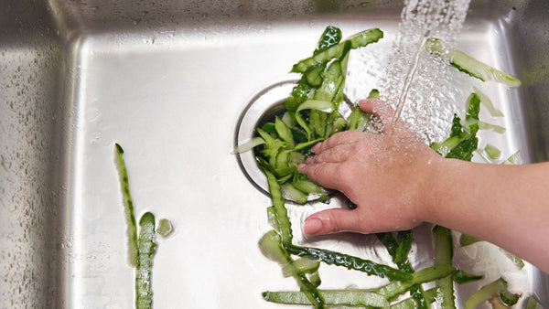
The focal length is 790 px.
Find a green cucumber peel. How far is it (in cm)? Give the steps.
Pixel: (127, 206)
Opposite edges: (117, 143), (135, 266)
Span in the image = √((135 − 117)² + (266 − 143)²) = 124 px
True span ≈ 11.2 cm
Depth = focal length × true span / span in the image = 790 × 11.2 / 124 = 71.4 cm
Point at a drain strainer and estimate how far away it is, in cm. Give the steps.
Pixel: (259, 118)
Opposite edges: (252, 99), (308, 201)
Span in the image = √((308 − 252)² + (201 − 99)²) = 116 px
True span ≈ 11.0 cm
Depth = focal length × true span / span in the image = 790 × 11.0 / 116 = 74.9 cm
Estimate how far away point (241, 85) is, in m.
0.752
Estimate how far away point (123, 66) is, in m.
0.756
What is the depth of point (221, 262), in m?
0.702
